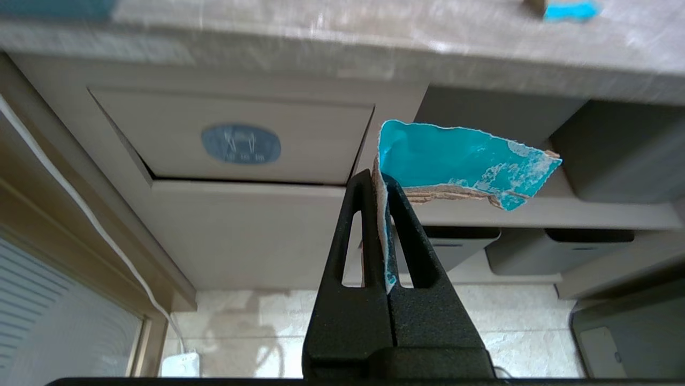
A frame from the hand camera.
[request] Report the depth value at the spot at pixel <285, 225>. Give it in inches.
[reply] approx. 26.4 inches
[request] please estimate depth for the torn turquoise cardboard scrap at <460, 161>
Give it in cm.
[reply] approx. 11.9 centimeters
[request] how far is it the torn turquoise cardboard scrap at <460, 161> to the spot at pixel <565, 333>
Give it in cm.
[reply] approx. 123.9 centimeters
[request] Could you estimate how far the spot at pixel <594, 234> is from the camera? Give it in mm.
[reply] approx. 921 millimeters
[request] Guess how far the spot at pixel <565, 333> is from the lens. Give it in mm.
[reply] approx. 1075 millimeters
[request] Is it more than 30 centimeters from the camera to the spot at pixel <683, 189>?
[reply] yes
